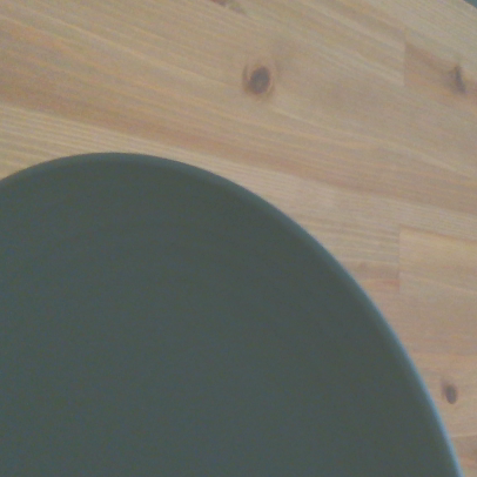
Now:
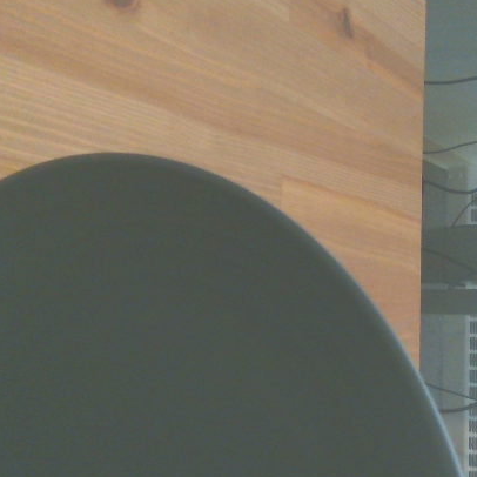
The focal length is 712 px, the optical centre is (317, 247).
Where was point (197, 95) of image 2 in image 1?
[323, 161]
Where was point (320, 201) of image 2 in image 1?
[436, 246]
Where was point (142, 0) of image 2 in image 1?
[275, 85]
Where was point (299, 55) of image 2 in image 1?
[413, 114]
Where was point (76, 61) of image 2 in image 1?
[223, 143]
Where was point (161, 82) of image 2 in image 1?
[291, 153]
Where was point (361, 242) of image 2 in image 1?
out of view
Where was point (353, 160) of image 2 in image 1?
[467, 206]
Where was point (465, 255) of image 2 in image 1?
out of view
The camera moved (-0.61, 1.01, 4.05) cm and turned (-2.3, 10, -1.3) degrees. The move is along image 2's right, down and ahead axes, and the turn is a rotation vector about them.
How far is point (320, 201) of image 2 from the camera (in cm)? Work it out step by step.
In image 1: (436, 246)
Lens distortion: small
Without the rotation = (436, 246) rotated by (2.3, -10, 1.3) degrees = (311, 219)
Disparity in y = 219 - 201 = 18 px
Pixels from centre = 219 - 247 = -28 px
Depth = (focal length × move down - pixels from centre × move ahead) / disparity = (712 × 1.01 - (-28) × 4.05) / 18 = (719.12 - (-113.4)) / 18 = 832.52 / 18 = 46.3 cm
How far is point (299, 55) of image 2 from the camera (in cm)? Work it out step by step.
In image 1: (413, 114)
Lens distortion: small
Without the rotation = (413, 114) rotated by (2.3, -10, 1.3) degrees = (292, 86)
Disparity in y = 86 - 55 = 31 px
Pixels from centre = 86 - 247 = -161 px
Depth = (focal length × move down - pixels from centre × move ahead) / disparity = (712 × 1.01 - (-161) × 4.05) / 31 = (719.12 - (-652.05)) / 31 = 1371.17 / 31 = 44.2 cm
